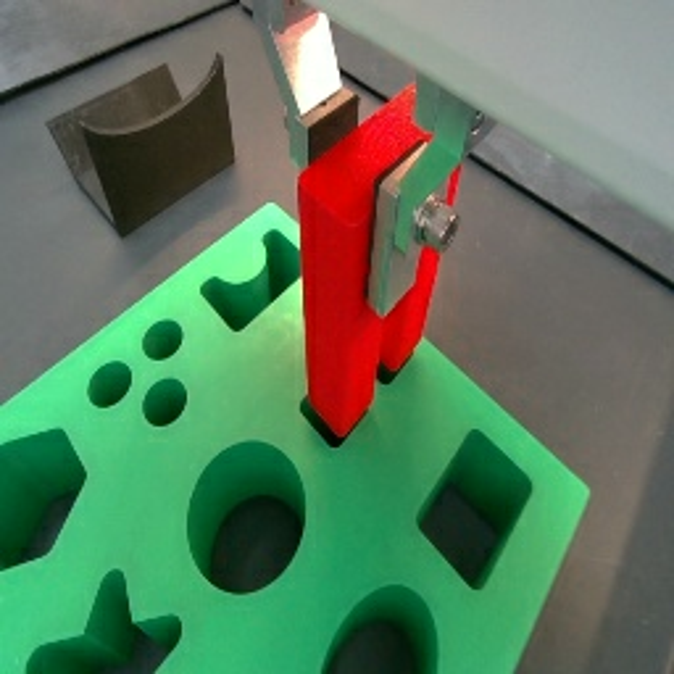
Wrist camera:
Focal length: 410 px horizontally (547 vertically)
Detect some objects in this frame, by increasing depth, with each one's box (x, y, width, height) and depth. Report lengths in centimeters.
1. green shape sorting board: [0, 205, 587, 469]; 23.5 cm
2. dark brown curved block: [47, 55, 187, 179]; 31.7 cm

